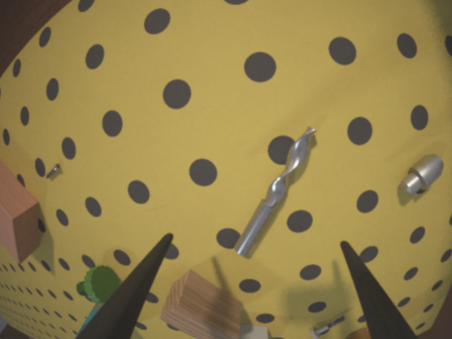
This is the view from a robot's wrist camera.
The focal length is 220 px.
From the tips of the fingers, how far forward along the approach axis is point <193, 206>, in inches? 1.7 in.
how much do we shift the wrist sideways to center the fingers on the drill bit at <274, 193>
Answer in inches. Right by 0.4 in.
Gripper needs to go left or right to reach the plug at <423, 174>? Right.
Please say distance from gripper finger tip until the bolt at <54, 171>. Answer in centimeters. 18.0 cm.
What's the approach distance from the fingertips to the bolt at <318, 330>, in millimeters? 33 mm.
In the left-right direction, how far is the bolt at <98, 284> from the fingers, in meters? Left by 0.143 m.
